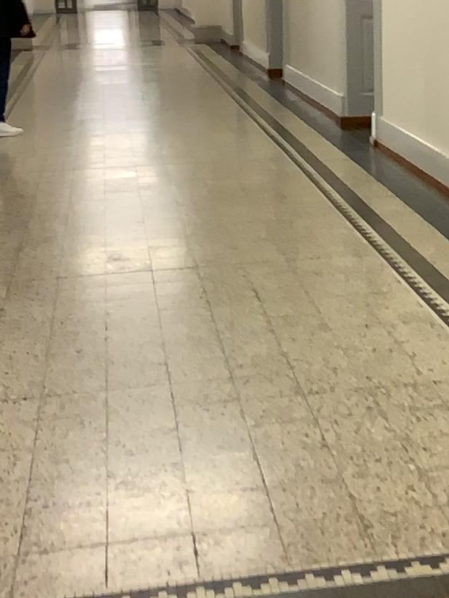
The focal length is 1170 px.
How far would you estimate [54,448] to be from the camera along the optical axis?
3.31 metres

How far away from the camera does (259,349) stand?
402cm

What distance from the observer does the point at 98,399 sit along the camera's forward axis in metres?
3.65

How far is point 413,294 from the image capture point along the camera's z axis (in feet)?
14.9

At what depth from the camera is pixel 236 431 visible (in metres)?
3.36

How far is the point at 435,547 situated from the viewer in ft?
8.77
